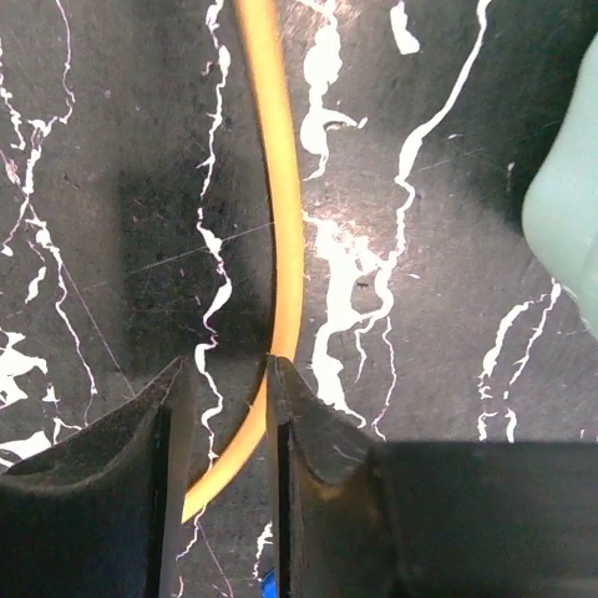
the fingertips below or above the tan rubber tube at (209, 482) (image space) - above
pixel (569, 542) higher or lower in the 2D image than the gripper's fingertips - lower
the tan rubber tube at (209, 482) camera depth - 182 millimeters
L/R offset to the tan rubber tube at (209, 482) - left: 8 millimeters
